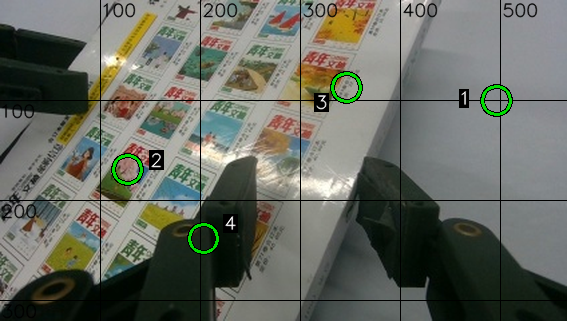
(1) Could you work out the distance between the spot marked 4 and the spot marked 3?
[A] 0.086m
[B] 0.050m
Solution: [A] 0.086m
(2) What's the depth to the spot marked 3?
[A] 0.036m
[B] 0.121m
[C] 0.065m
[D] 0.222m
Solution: [B] 0.121m
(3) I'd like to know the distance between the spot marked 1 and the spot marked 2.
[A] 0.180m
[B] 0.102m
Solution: [A] 0.180m
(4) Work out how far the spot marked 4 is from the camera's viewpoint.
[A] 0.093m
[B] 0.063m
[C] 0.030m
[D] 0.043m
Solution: [B] 0.063m
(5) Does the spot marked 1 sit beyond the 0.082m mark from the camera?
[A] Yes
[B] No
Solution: [A] Yes
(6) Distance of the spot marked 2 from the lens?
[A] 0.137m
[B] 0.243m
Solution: [A] 0.137m
